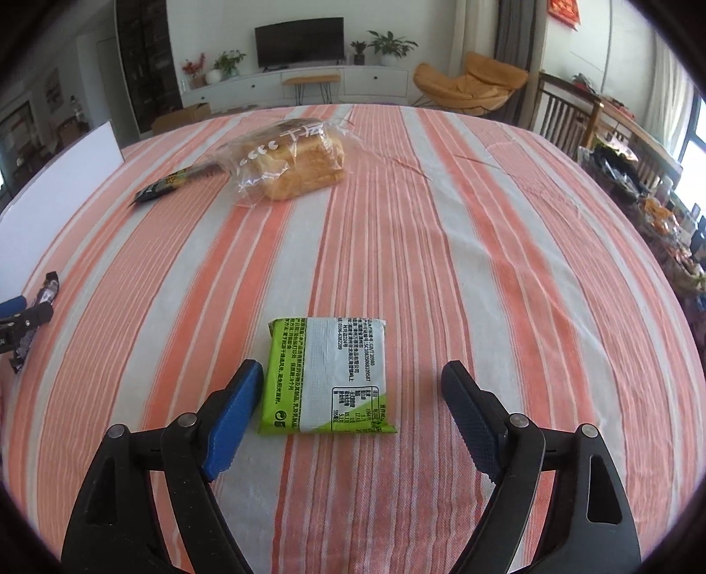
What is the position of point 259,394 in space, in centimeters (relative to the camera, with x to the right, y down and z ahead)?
(-3.9, 4.5, 10.9)

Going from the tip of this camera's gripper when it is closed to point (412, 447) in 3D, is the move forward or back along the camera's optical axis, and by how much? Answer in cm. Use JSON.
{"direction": "back", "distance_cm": 3.1}

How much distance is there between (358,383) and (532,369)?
0.093m

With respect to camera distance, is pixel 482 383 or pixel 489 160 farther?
pixel 489 160

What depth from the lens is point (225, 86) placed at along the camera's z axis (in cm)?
194.8

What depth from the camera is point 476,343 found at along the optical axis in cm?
12.7

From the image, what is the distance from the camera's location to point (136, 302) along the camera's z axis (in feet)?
0.477

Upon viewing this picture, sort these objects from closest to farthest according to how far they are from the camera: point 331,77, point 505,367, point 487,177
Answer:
1. point 505,367
2. point 487,177
3. point 331,77

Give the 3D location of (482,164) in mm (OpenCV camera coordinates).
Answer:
(150, -144, 258)

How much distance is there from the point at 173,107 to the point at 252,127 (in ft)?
10.184

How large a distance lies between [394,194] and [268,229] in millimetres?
103

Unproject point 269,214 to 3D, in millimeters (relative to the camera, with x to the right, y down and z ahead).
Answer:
(-61, -59, 195)

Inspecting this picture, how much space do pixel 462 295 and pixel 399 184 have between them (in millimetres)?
121

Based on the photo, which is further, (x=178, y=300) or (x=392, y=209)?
(x=392, y=209)

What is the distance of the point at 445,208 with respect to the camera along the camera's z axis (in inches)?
7.80

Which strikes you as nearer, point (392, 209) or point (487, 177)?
point (392, 209)

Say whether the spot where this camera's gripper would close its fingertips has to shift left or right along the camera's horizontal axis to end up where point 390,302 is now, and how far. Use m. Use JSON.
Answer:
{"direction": "right", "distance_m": 0.021}

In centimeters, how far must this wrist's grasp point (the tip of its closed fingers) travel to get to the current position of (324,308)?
3.4

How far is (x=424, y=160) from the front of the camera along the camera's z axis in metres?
0.253

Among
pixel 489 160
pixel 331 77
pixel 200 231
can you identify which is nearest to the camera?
pixel 200 231

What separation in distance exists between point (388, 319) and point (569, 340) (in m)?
0.117

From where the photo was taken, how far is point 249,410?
96mm

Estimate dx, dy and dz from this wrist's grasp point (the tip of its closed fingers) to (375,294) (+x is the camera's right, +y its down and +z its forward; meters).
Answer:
(0.013, -0.035, 0.019)

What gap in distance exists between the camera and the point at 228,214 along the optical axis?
0.199 meters

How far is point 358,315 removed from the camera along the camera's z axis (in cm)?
14.0

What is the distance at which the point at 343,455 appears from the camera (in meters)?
0.097

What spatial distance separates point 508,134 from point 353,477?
1.685 ft
